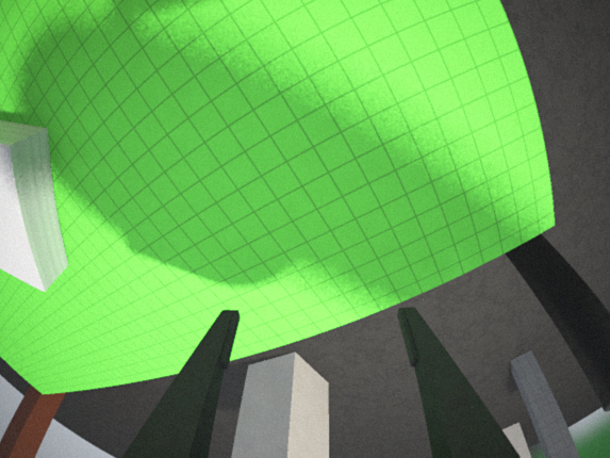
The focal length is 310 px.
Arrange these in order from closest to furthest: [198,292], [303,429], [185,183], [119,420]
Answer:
[185,183] < [198,292] < [303,429] < [119,420]

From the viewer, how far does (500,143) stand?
9.2 centimetres

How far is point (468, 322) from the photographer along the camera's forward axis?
1044mm

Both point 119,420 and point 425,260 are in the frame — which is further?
point 119,420

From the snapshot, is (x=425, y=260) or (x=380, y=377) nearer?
(x=425, y=260)

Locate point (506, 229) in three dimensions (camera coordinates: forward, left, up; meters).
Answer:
(0.110, -0.084, -0.001)

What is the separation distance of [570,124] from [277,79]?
0.99 metres

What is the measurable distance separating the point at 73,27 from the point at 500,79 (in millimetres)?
154

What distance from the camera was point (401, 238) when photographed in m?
0.11

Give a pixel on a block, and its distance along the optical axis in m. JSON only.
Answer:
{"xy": [17, 201], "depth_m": 0.086}

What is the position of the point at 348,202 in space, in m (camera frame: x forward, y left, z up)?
(0.107, -0.015, 0.009)

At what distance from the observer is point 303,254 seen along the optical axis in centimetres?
12.0

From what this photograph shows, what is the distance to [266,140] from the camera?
97mm

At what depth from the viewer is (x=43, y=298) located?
0.499 ft

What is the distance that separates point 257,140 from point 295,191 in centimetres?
2.2

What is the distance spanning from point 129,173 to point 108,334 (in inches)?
4.74

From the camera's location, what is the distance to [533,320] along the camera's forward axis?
105.1 centimetres

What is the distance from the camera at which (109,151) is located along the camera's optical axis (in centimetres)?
10.0
